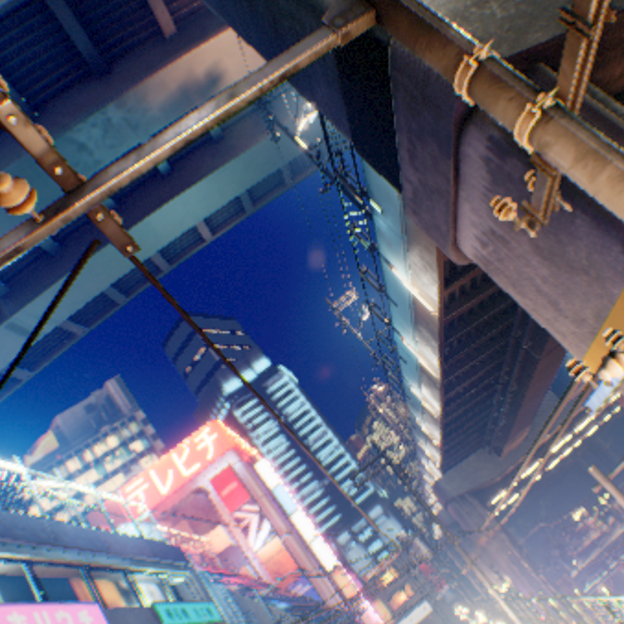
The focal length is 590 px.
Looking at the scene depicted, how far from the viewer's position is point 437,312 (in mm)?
15639

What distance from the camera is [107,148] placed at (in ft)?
75.6

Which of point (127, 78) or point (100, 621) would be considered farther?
point (127, 78)

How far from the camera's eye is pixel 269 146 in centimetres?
2765

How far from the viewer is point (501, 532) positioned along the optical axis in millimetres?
33756

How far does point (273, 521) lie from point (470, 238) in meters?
54.7

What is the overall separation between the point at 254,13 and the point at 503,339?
1436 cm

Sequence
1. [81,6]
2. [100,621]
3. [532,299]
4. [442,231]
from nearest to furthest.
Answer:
[532,299] < [442,231] < [100,621] < [81,6]

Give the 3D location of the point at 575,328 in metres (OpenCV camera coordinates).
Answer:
(3.75, 0.25, 8.00)

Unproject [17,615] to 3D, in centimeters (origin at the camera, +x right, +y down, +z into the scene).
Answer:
(-655, 690, 1360)

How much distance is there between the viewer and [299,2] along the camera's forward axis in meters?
9.56

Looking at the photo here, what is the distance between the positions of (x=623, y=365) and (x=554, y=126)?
1062 millimetres

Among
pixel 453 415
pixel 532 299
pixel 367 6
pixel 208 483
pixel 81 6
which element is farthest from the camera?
pixel 208 483

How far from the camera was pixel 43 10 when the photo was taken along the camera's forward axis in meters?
20.5

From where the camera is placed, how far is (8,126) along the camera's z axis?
8.05ft

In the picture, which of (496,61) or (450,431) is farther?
(450,431)

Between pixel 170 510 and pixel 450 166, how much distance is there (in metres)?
57.8

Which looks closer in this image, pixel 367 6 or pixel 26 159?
pixel 367 6

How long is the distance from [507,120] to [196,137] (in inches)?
56.0

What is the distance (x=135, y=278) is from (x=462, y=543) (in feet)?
110

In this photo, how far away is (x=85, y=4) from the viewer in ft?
68.7

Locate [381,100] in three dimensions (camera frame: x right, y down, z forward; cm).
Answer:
(110, -312, 892)

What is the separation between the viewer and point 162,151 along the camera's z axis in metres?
2.83
